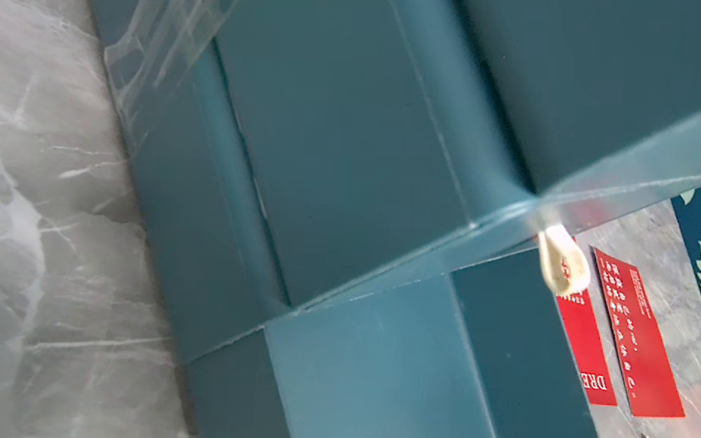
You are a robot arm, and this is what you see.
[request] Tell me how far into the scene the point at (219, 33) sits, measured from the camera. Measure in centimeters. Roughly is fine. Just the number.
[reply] 16
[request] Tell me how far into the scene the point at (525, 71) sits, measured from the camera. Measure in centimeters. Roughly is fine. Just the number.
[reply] 10
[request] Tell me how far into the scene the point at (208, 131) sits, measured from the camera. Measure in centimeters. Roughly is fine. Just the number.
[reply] 16
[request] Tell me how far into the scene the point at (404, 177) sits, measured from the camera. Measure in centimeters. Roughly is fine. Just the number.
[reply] 11
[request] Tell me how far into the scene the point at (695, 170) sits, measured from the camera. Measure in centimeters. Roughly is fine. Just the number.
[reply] 14
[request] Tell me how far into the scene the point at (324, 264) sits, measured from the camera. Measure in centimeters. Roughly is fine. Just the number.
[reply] 13
